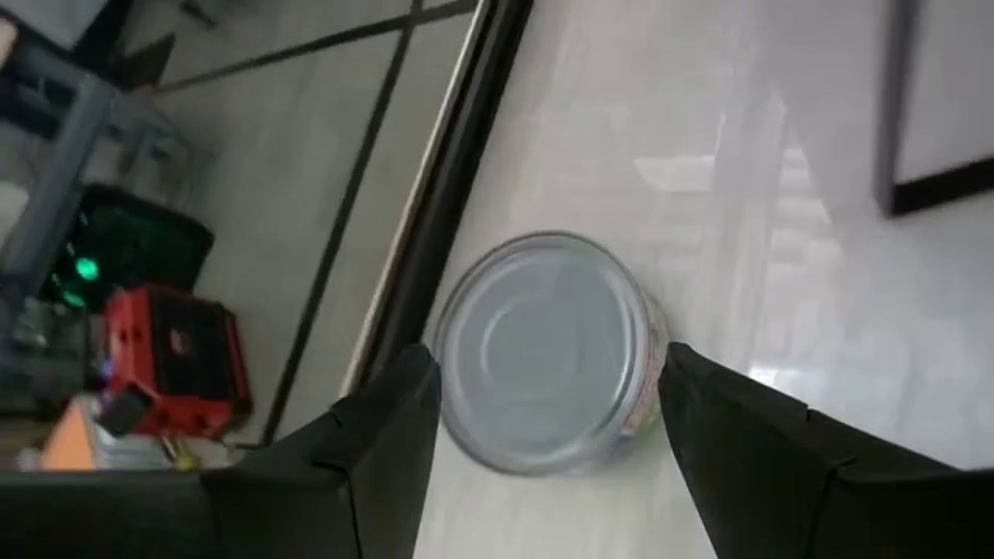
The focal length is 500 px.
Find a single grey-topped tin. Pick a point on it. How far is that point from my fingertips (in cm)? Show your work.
Where the fingertips would meet: pixel (548, 372), depth: about 11.0 cm
Single grey-topped tin: pixel (544, 350), depth: about 17.2 cm
Ahead = object depth - fingertip depth = 17.2 - 11.0 = 6.2 cm
Right of the fingertips: about 0.4 cm
Down from the fingertips: about 0.3 cm
Total distance = sqrt(ahead^2 + right^2 + down^2) = sqrt(6.2^2 + 0.4^2 + 0.3^2) = 6.2 cm
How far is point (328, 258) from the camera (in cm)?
159.8
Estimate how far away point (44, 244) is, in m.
1.709
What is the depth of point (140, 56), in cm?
336.3
